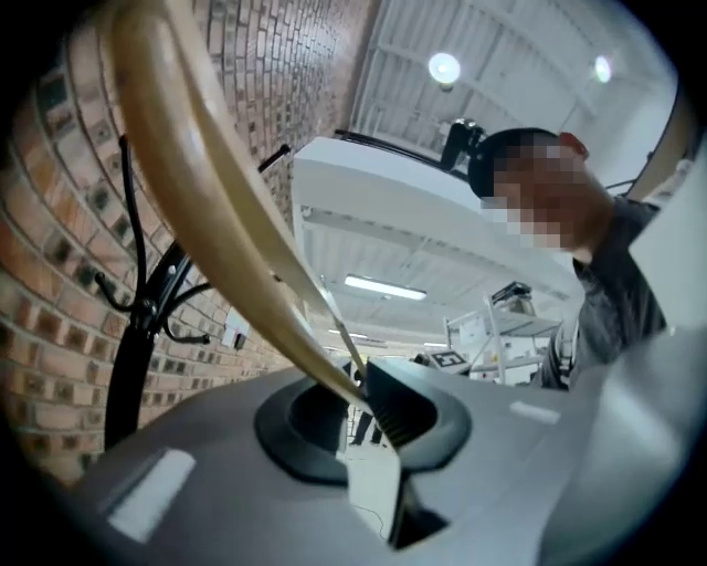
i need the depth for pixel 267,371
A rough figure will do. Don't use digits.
one hundred forty-one centimetres
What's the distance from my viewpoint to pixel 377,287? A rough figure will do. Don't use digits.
two hundred twenty-five centimetres
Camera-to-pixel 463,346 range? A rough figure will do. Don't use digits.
one hundred thirty-nine centimetres
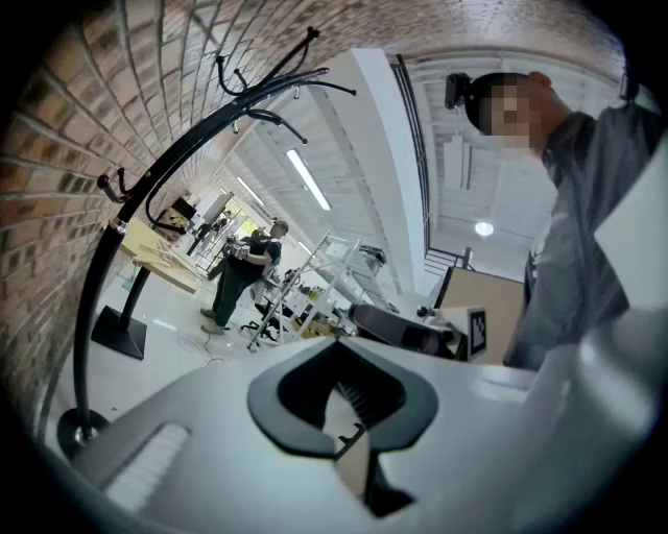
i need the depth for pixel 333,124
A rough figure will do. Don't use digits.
one hundred fifty-four centimetres
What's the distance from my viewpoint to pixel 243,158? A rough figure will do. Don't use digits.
three hundred eighteen centimetres
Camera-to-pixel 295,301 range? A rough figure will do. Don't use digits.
one hundred eighty-one centimetres
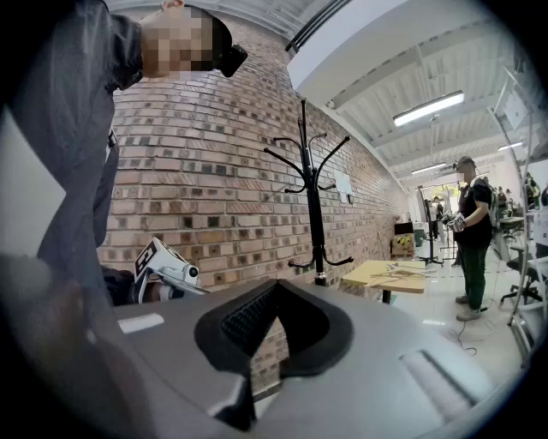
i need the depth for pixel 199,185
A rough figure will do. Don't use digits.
fifty centimetres
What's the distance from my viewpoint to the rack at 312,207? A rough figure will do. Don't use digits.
fifty-two centimetres
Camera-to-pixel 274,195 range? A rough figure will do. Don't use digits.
seventy centimetres
